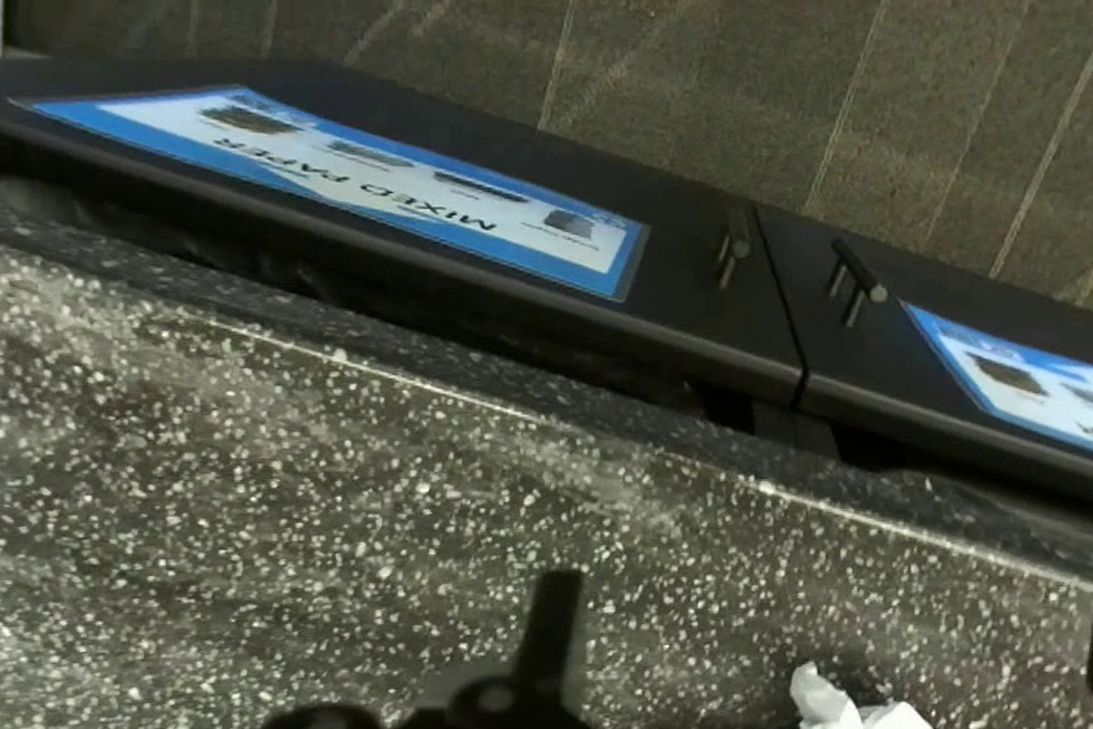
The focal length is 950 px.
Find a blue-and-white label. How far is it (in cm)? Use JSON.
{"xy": [222, 127], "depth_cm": 51.6}
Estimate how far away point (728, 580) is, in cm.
28.4
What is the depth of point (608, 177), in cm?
80.6
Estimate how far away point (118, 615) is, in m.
0.30
